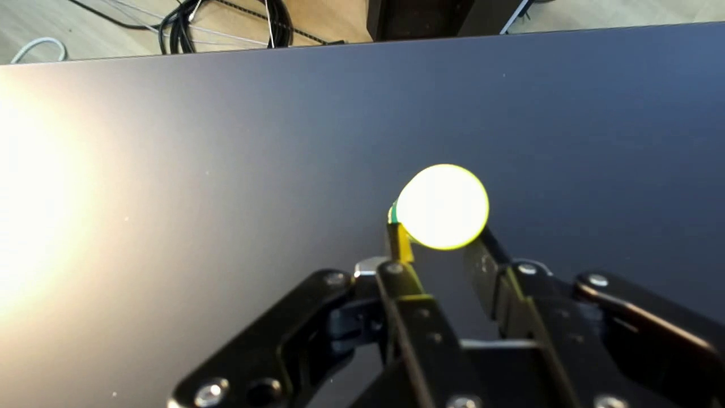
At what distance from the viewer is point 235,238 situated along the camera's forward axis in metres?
0.282

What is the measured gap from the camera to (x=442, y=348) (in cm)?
8.6

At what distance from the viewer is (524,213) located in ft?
0.955

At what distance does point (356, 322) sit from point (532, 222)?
211mm

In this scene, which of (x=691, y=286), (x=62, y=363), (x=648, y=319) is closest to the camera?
(x=648, y=319)

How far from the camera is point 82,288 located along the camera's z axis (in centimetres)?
27.5

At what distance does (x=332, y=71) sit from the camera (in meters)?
0.296

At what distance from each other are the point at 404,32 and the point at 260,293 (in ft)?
3.080

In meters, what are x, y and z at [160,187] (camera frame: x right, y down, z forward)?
(-0.139, -0.013, 0.283)

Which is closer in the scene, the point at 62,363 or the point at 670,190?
the point at 62,363

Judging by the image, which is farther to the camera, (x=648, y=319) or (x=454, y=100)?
(x=454, y=100)

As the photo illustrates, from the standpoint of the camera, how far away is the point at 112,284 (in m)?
0.276

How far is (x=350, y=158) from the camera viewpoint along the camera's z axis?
290 millimetres

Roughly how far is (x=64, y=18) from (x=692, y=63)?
137.8 centimetres

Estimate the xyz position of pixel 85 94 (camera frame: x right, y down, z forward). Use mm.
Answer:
(-193, -77, 287)

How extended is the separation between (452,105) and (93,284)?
0.273 metres

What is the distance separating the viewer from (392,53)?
0.300 m

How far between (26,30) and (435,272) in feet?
4.446

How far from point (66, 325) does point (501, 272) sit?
0.924 ft

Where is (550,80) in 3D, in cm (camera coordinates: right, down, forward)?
(13.5, -9.1, 30.2)

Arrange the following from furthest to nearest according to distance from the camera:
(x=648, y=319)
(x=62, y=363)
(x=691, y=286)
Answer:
(x=691, y=286)
(x=62, y=363)
(x=648, y=319)

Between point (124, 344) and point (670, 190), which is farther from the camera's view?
point (670, 190)

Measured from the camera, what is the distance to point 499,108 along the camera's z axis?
29.8cm
